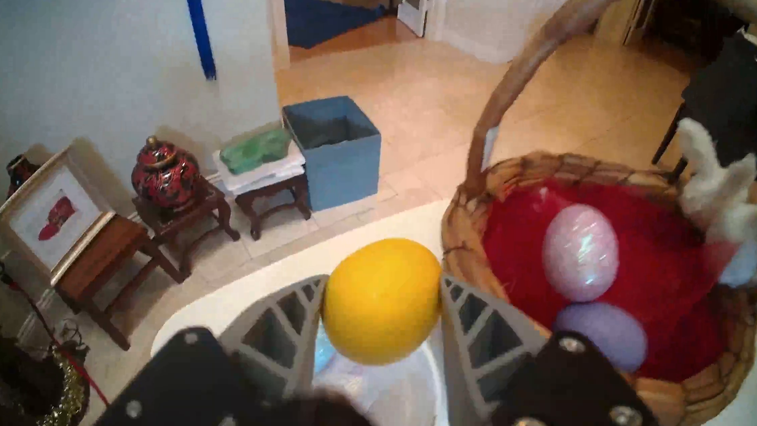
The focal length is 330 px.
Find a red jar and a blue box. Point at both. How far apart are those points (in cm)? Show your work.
Red jar: at (165, 173), depth ~ 93.7 cm
Blue box: at (340, 156), depth ~ 127.9 cm
Difference in the image plane ~ 50.3 cm
Depth difference = 127.9 - 93.7 = 34.2 cm
Straight-line distance = sqrt(difference in the image plane**2 + depth difference**2) = sqrt(50.3**2 + 34.2**2) = 60.8 cm
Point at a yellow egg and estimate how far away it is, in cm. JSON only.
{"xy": [381, 299], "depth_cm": 10.0}
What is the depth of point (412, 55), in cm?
293.3
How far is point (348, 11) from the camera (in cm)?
391.2
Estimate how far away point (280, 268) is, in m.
0.318
